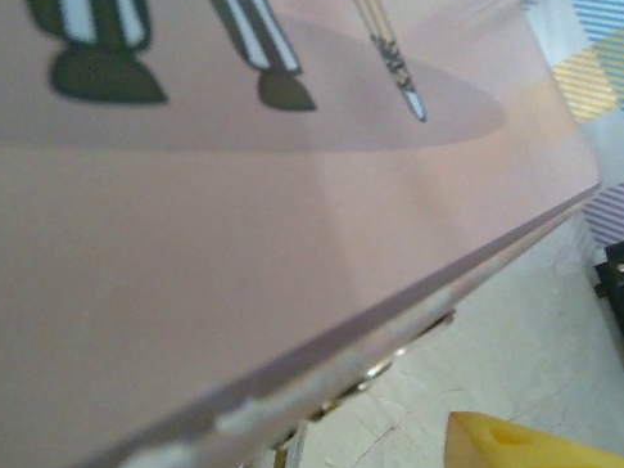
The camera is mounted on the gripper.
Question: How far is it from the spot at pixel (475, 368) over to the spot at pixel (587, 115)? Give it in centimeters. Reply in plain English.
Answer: Straight-line distance, the spot at pixel (475, 368) to the spot at pixel (587, 115): 52.7 cm.

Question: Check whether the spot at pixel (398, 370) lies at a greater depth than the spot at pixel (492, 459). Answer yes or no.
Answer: yes

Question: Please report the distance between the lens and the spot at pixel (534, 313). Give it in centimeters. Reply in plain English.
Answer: The range from the camera to the spot at pixel (534, 313) is 31.6 cm.

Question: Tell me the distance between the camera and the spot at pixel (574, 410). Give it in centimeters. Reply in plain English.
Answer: The spot at pixel (574, 410) is at a depth of 30.4 cm.

